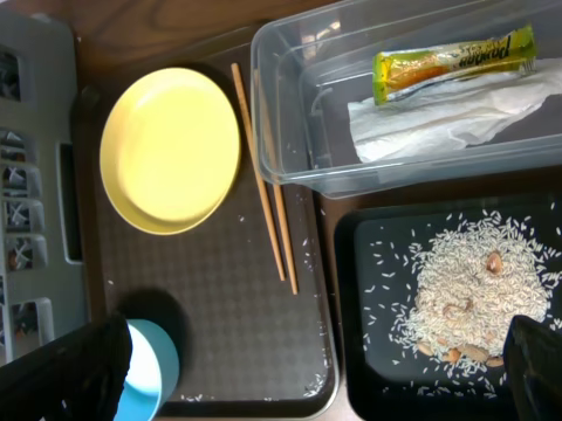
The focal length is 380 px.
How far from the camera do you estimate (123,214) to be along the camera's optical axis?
454 millimetres

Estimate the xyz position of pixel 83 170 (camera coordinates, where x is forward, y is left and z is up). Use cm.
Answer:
(49.4, 24.5, 5.1)

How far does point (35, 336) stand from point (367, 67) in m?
0.45

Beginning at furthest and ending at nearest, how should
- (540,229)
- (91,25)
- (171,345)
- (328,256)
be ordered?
1. (91,25)
2. (171,345)
3. (328,256)
4. (540,229)

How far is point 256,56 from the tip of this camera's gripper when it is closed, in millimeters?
257

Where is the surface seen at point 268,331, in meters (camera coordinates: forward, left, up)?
(0.398, 0.012, -0.126)

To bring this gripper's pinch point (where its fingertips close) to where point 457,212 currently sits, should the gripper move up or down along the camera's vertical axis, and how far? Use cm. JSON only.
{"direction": "up", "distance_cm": 3.3}

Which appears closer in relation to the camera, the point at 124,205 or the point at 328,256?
the point at 328,256

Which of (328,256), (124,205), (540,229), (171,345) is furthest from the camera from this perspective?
(124,205)

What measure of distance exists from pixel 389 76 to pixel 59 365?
1.072 ft

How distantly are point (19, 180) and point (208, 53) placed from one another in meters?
0.25

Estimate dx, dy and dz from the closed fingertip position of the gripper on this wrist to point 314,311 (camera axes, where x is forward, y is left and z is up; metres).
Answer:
(0.284, -0.026, -0.067)

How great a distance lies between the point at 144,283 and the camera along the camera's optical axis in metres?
0.46

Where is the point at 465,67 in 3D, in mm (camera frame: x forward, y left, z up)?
(308, -157, 122)

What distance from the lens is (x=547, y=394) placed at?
0.08 meters

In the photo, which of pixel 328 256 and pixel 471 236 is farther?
pixel 328 256

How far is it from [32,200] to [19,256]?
0.06m

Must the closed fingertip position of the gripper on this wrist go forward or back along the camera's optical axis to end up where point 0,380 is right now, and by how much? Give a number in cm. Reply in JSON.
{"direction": "back", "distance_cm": 2.9}

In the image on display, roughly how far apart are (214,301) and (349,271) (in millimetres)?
156

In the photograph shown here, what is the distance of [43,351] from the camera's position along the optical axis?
0.246 ft

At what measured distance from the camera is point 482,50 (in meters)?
0.30

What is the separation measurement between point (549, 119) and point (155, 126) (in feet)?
1.33

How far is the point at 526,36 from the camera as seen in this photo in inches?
11.49

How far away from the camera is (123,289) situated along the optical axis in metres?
0.47

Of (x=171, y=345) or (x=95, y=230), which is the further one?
(x=95, y=230)

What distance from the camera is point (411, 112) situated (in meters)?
0.32

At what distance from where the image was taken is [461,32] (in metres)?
0.33
